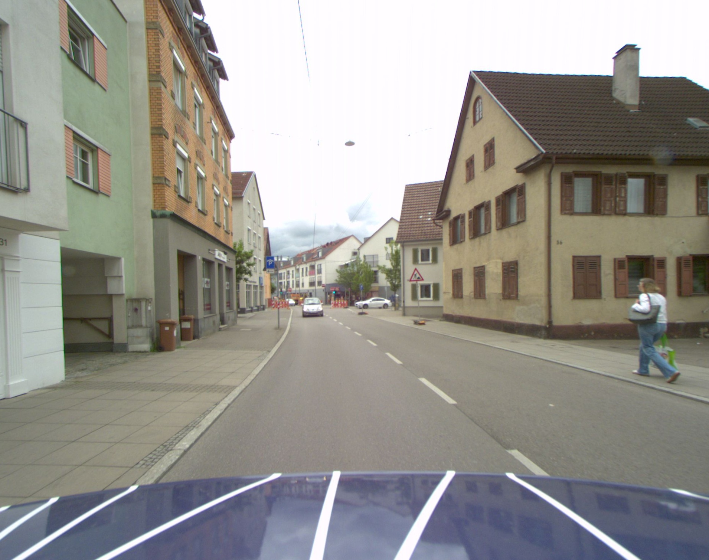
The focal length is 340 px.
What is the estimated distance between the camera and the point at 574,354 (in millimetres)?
8909

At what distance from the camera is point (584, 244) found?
449 inches

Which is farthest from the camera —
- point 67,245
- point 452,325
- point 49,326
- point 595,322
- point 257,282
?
point 257,282

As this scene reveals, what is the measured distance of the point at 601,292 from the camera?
1139cm

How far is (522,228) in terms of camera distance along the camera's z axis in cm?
1239

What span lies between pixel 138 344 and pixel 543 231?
42.1 ft

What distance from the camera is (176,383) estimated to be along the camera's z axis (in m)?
6.47

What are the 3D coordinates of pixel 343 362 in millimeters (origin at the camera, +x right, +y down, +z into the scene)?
(-308, 2146, 8593)

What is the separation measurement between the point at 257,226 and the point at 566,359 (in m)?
33.9

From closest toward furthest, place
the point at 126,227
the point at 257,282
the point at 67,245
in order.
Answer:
the point at 67,245
the point at 126,227
the point at 257,282

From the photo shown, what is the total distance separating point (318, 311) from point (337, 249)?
49.9 meters

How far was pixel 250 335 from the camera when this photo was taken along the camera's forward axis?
48.3ft

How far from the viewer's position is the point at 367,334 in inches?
568

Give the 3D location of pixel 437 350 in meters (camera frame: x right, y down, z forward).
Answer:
(2.43, 2.13, 10.08)

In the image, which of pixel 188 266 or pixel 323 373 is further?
pixel 188 266

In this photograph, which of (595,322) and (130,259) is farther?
(595,322)

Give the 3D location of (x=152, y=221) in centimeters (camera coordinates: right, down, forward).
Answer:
(-600, -169, 977)

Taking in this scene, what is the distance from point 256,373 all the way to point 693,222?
1473cm

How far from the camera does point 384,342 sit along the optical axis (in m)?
11.9

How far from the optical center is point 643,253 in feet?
38.2

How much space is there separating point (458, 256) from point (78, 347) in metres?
15.7

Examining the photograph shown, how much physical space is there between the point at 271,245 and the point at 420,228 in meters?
40.8
